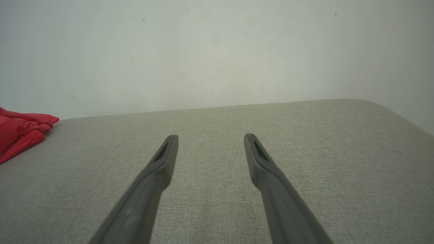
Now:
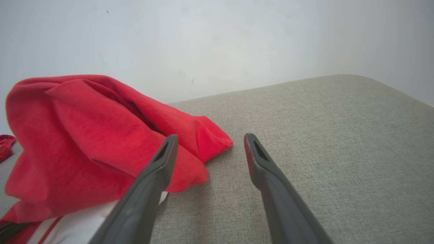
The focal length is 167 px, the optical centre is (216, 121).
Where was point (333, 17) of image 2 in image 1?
[350, 44]
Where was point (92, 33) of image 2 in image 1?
[127, 38]
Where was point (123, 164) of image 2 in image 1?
hidden
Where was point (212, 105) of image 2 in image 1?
[232, 116]
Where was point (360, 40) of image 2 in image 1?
[375, 68]
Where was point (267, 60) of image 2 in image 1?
[284, 78]
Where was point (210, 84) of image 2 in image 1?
[227, 95]
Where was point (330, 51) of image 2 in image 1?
[345, 75]
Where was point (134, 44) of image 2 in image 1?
[163, 52]
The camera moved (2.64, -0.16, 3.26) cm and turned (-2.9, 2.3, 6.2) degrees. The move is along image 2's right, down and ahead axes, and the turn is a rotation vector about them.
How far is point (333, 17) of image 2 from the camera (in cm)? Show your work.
Match in image 1: (350, 44)
Lens distortion: too large to triangulate
Depth by eye ~ 44.4 cm
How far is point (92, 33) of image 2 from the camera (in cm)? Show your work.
Match in image 1: (127, 38)
Lens distortion: too large to triangulate
Depth by eye ~ 46.6 cm
